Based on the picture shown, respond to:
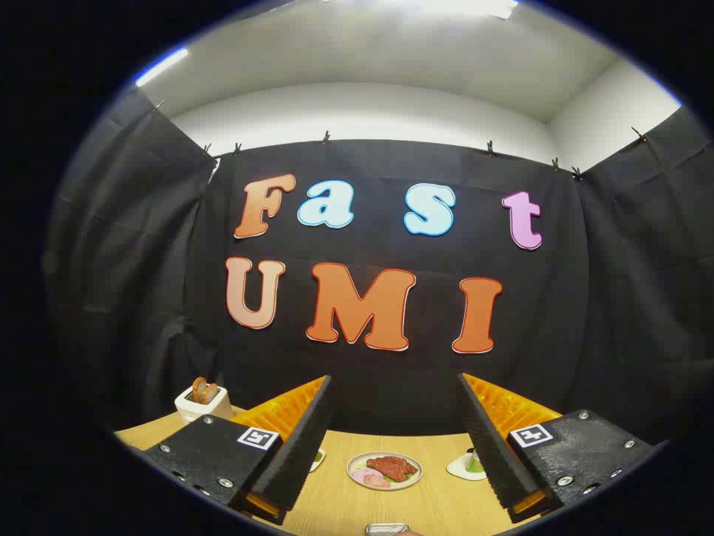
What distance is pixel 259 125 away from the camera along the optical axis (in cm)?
116.1

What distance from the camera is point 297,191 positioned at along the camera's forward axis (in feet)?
3.156

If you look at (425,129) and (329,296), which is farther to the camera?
(425,129)

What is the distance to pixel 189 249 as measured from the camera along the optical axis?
98.6 centimetres

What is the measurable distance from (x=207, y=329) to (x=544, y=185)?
172.9 cm

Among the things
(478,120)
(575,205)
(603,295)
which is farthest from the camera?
(478,120)

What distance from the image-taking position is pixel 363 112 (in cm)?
112.4

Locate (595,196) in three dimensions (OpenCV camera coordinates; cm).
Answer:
(105.9, -41.0, 65.8)

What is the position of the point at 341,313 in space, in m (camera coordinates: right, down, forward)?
(-0.056, 0.183, 0.842)

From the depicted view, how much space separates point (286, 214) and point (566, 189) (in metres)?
1.271

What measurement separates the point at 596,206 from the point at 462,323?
0.895 m

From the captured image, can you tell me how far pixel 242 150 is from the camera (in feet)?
3.552

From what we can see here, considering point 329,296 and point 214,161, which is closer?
point 329,296

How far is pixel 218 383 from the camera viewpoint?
0.945 metres

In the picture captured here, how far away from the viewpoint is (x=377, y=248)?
85.5 cm

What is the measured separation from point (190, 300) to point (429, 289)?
1.077 meters

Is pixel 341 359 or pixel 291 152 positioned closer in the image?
pixel 341 359

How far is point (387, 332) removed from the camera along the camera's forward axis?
0.807 m

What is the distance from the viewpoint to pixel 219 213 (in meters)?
1.021

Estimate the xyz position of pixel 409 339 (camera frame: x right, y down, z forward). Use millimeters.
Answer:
(175, 281, 793)

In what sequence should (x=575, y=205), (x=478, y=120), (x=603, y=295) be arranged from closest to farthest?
(x=603, y=295) < (x=575, y=205) < (x=478, y=120)

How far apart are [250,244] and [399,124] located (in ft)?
3.352

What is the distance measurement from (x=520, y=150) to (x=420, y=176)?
31.38 inches
